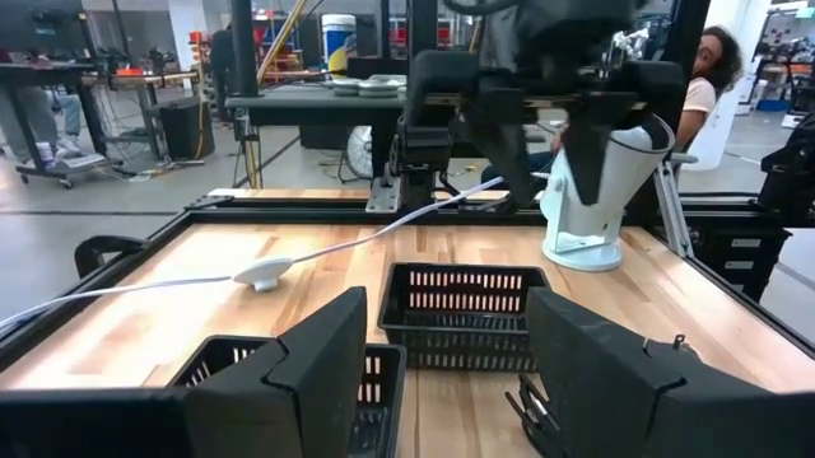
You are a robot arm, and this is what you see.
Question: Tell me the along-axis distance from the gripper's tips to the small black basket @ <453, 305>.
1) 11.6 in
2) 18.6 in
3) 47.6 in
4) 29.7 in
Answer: 1

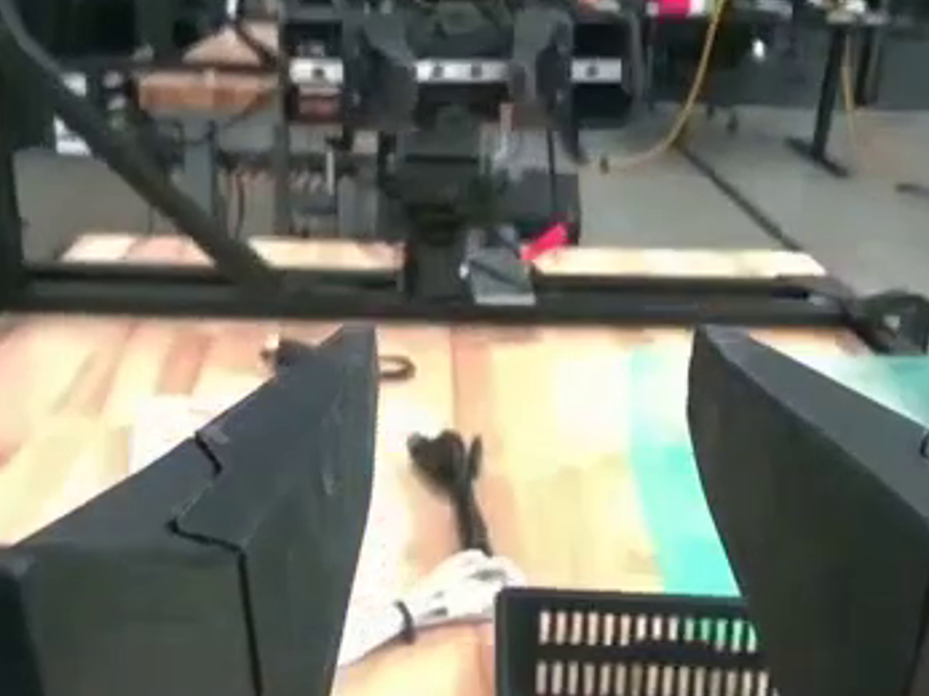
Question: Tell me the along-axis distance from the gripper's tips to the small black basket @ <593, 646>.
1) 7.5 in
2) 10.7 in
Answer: 1

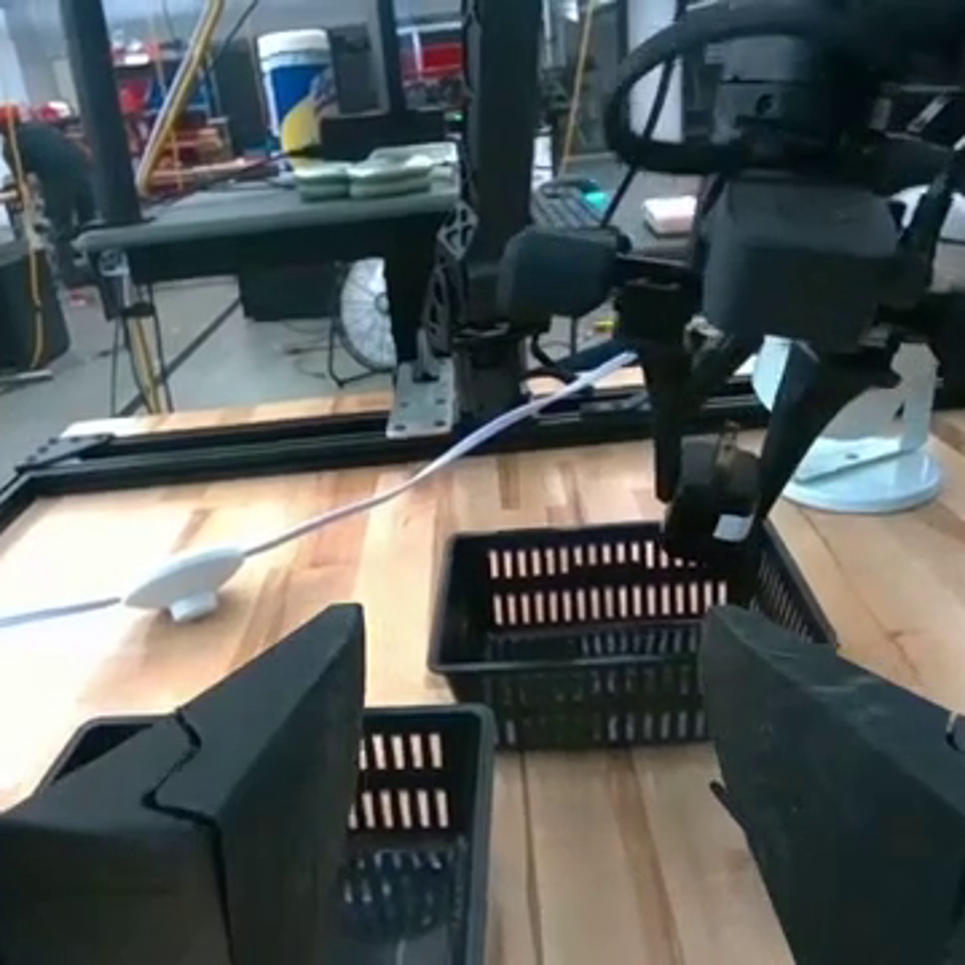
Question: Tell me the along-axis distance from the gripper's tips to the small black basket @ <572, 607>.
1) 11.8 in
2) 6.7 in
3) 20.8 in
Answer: 1

